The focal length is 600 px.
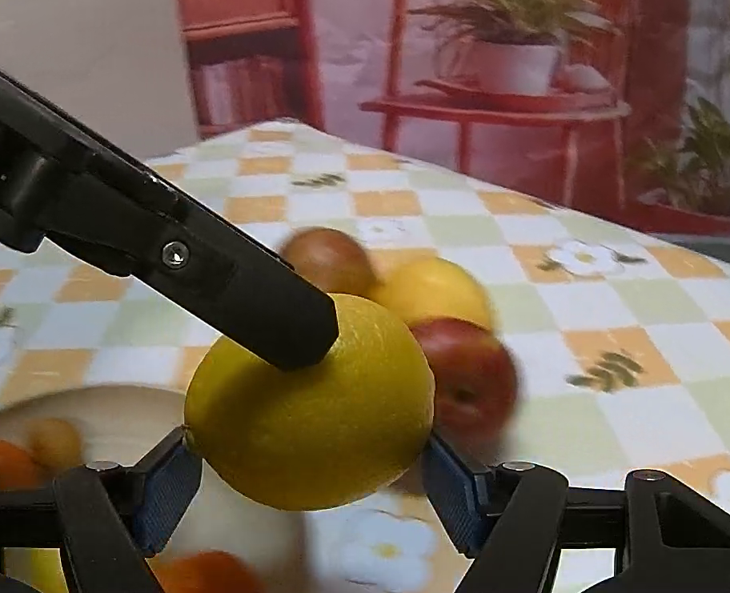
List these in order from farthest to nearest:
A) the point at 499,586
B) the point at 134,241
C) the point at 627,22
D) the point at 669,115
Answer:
1. the point at 669,115
2. the point at 627,22
3. the point at 134,241
4. the point at 499,586

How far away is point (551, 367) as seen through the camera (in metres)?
0.313

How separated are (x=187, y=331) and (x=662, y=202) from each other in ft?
3.163

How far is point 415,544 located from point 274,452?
4.97 inches

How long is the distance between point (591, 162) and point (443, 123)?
0.275 metres

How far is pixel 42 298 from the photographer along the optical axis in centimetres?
39.0

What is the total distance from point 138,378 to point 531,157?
0.829 metres

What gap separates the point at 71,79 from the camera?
3.834 ft

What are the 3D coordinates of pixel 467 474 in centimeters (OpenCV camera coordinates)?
(2.0, 3.3, 10.9)

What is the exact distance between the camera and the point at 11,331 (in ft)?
1.158

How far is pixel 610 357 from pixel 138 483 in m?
0.282

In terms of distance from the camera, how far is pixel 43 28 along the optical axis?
3.600ft

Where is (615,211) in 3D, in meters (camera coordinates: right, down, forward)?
(0.464, -0.154, 1.028)

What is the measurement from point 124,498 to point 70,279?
1.202 feet

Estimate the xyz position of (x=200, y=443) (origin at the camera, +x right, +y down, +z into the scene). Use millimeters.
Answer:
(-36, 33, 127)

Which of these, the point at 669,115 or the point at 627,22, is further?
the point at 669,115

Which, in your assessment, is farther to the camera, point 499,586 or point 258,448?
point 258,448

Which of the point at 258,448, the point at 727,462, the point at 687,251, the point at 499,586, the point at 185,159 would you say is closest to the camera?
the point at 499,586

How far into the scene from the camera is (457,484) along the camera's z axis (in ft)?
0.363

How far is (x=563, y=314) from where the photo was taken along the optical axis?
0.355 m

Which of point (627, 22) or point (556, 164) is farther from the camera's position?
point (556, 164)

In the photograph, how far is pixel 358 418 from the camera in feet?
0.403

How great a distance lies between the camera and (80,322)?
36.2 centimetres
